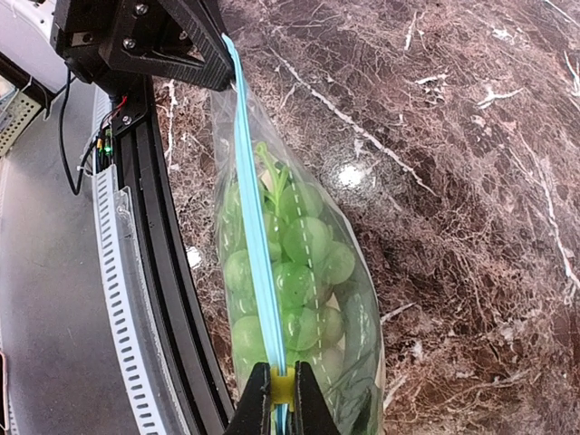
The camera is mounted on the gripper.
(1) How far are the surface at (104, 205) and the surface at (42, 105) from each other?
Solution: ~44.5 cm
(2) Estimate depth: the surface at (402, 145).
Solution: Maybe 27.5 cm.
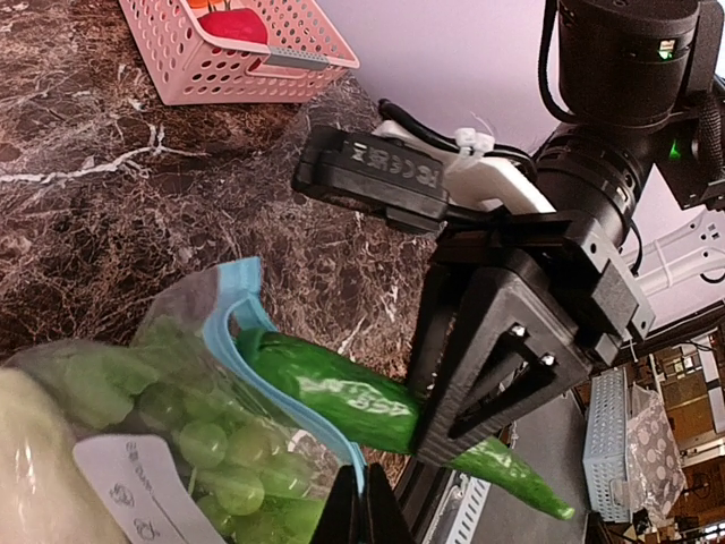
(3) How far are the surface at (416, 374) and the surface at (288, 254) from each other?
Solution: ~18.1 cm
(4) Estimate depth: the surface at (43, 272).
Solution: Maybe 17.2 cm.
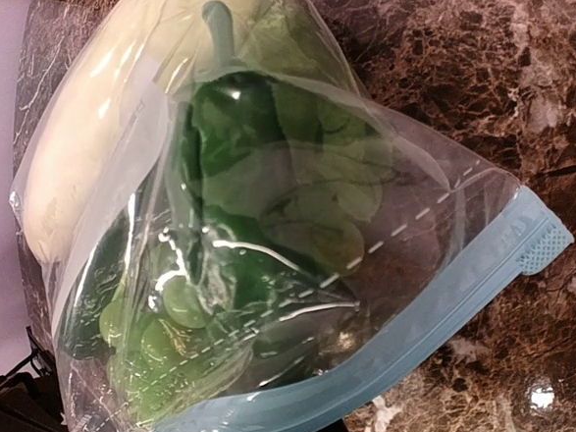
(5) How far are the surface at (466, 112) and the surface at (359, 196) from each other?
Solution: ~4.7 cm
(6) Estimate depth: the surface at (100, 5).
Solution: Maybe 22.9 cm.
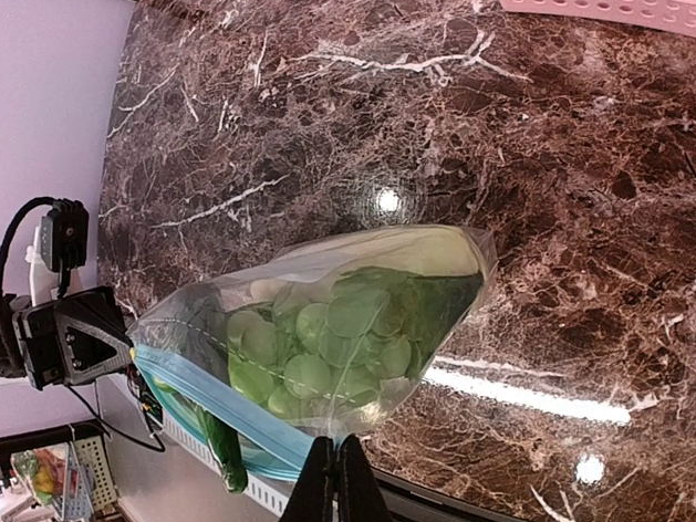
(7) How far are the surface at (146, 56) and the surface at (610, 223) from each other?
Solution: ~70.3 cm
(8) Estimate depth: the surface at (551, 288).
Solution: Maybe 21.6 cm.
